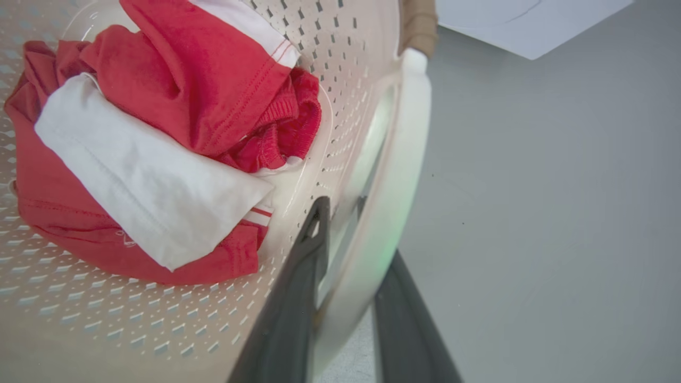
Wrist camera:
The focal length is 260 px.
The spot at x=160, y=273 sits 179 mm from the camera.
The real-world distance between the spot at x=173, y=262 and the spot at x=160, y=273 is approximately 18 mm.
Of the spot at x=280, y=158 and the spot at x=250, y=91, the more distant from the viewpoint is the spot at x=280, y=158.
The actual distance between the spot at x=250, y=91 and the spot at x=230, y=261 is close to 122 mm.
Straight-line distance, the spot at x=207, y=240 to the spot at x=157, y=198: 42 mm.
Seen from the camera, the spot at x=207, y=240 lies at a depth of 181 mm.
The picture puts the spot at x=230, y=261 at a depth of 190 mm.
